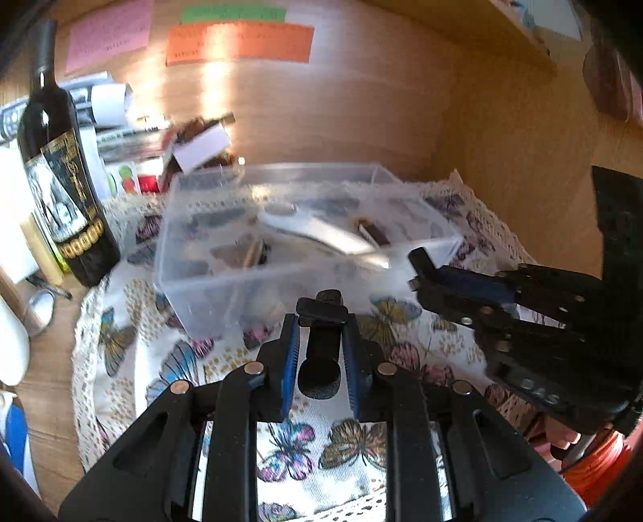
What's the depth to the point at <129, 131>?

0.176m

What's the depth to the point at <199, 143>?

0.248m

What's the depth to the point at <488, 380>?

0.178m

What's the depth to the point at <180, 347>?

0.163m

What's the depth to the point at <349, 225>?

0.319m

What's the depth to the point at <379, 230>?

0.316m

